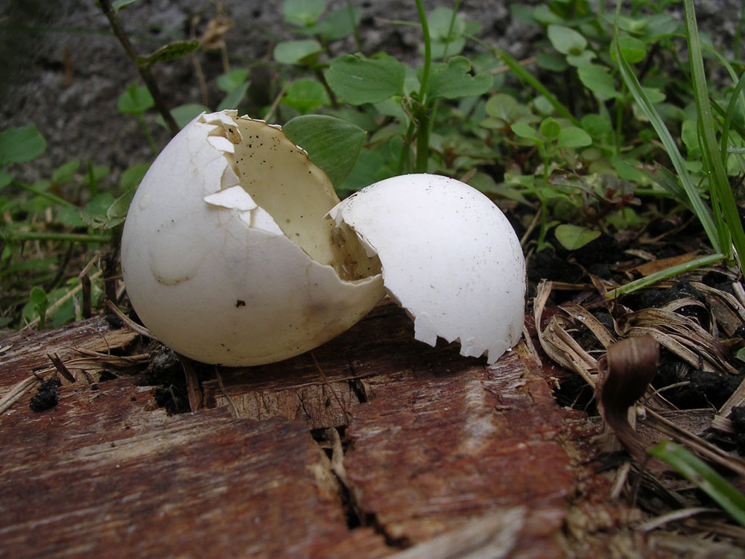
Q1. How far from the camera would you say the plant stem @ (665, 275) is?
(A) 13.3 in (B) 6.6 in
A1. (B) 6.6 in

Q2. How far from the camera would you say the green grass blade @ (667, 143) is?
(A) 3.2 in (B) 2.2 in (C) 7.0 in (D) 4.7 in
A2. (C) 7.0 in

Q3. How far from the camera would you say the spot at pixel (141, 217) is?
(A) 5.7 in (B) 2.8 in
A3. (A) 5.7 in

Q4. How far from the camera would you say the dried brown leaf @ (626, 387) is?
(A) 5.3 in (B) 11.6 in
A4. (A) 5.3 in

Q5. How far from the camera would you say the spot at pixel (271, 428) is?
(A) 3.6 in (B) 5.6 in
A5. (B) 5.6 in

Q6. How far from the camera would you say the spot at pixel (279, 156) is?
(A) 6.9 in (B) 13.5 in (C) 3.5 in
A6. (A) 6.9 in

Q7. What's the depth to the spot at pixel (430, 458)?
(A) 2.5 in (B) 5.2 in
A7. (B) 5.2 in

Q8. Now find how far the green grass blade @ (667, 143) is from the plant stem @ (665, 275).
(A) 2.1 in (B) 3.9 in (C) 1.2 in
A8. (C) 1.2 in

